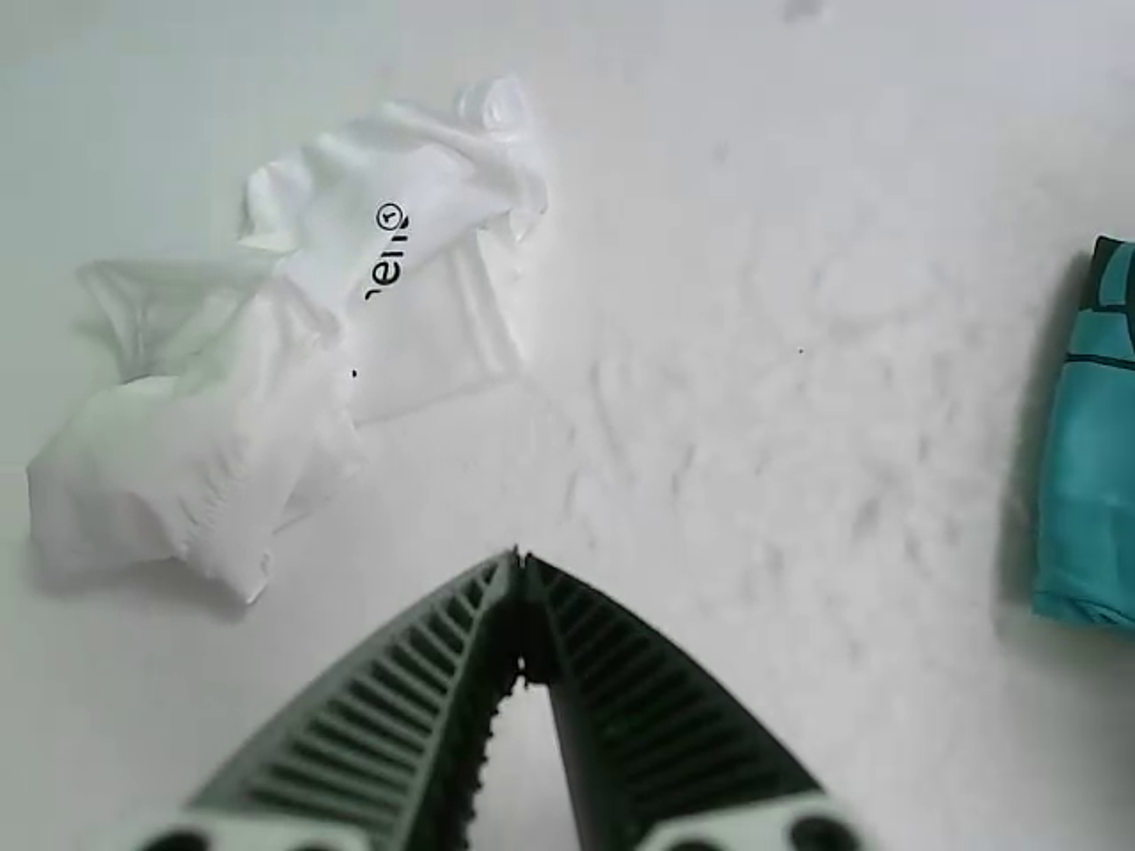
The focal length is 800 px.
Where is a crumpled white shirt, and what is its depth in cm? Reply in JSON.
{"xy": [302, 373], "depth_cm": 31.8}
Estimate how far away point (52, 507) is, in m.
0.294
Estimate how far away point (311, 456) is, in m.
0.326
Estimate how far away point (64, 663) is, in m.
0.328
